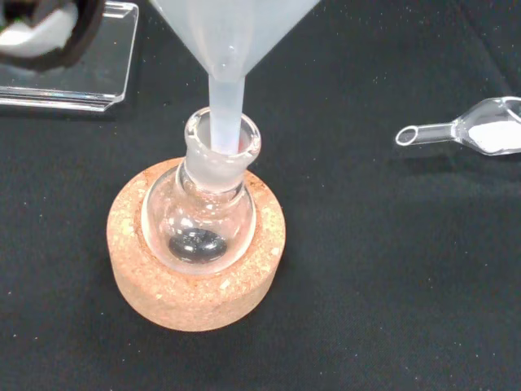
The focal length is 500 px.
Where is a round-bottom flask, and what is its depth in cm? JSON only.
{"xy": [198, 212], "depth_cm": 19.6}
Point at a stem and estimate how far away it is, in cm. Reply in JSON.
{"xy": [413, 134], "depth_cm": 29.6}
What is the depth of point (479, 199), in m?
0.29
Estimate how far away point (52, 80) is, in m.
0.30
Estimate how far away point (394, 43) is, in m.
0.38
